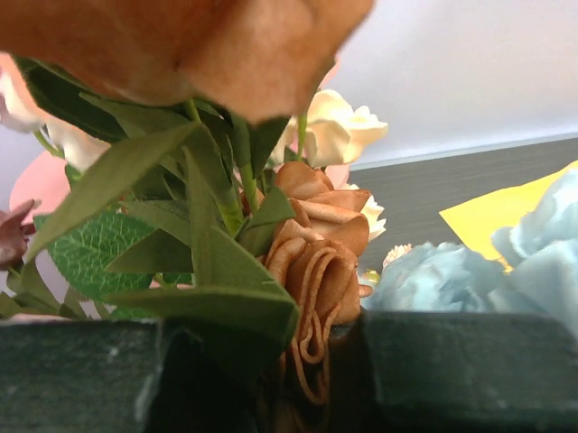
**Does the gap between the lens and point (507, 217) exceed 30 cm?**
Yes.

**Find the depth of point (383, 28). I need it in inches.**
About 24.6 in.

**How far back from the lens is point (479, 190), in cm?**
About 69.0 cm.

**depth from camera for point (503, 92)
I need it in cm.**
About 71.1 cm.

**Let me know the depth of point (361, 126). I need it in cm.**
About 17.9 cm.

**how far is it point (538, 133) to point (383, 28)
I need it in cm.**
About 44.0 cm.

